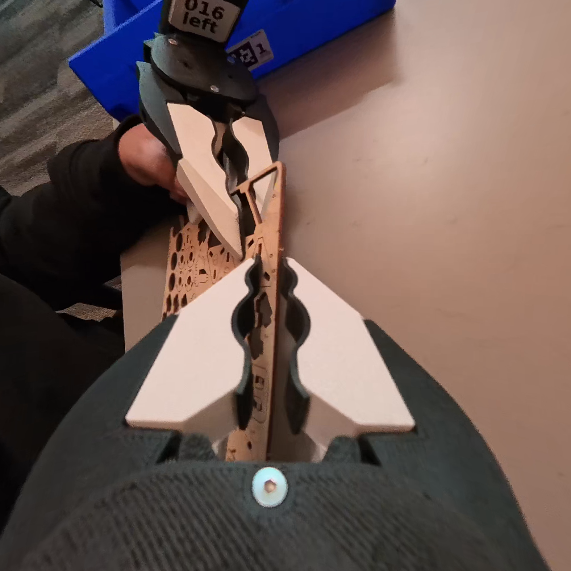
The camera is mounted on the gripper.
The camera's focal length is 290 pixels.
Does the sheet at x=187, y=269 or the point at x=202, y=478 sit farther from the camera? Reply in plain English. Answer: My answer is the sheet at x=187, y=269.
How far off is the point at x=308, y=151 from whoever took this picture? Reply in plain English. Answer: Somewhere near 26.5 cm.
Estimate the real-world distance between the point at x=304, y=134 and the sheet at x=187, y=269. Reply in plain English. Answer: Best guess: 16.5 cm.
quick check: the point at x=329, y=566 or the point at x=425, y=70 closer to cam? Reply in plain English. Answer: The point at x=329, y=566 sits closer.
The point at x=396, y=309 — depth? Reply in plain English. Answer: Maybe 21.9 cm.
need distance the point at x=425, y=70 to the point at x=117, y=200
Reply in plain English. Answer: The distance is about 29.0 cm.
